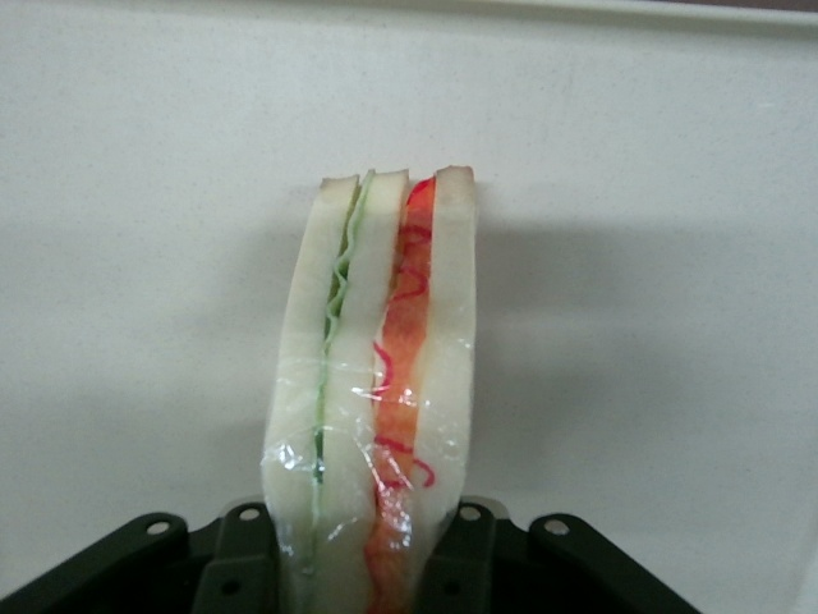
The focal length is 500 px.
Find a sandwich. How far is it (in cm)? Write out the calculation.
Pixel: (371, 398)
Edge pixels: (273, 385), (471, 394)
Span in the image = √((471 - 273)² + (394 - 385)²) = 198 px
True span ≈ 4.5 cm
Distance = focal length · true span / span in the image = 500 · 4.5 / 198 = 11.4 cm
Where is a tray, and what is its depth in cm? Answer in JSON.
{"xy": [638, 256], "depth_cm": 17.5}
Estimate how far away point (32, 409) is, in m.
0.188
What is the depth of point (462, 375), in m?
0.112
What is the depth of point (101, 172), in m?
0.163
